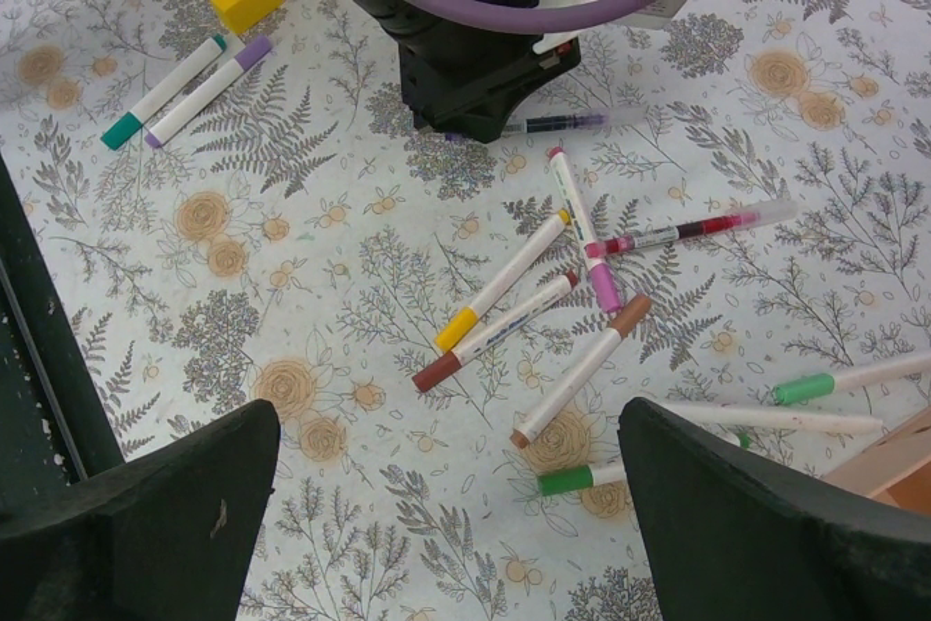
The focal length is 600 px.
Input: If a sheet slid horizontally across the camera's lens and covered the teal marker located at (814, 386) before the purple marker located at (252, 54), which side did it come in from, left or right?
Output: Right
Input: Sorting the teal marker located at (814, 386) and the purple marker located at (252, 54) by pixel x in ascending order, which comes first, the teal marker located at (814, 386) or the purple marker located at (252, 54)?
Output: The purple marker
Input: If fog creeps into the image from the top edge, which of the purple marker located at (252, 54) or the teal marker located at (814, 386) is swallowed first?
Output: The purple marker
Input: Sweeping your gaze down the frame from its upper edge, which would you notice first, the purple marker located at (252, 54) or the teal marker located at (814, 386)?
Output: The purple marker
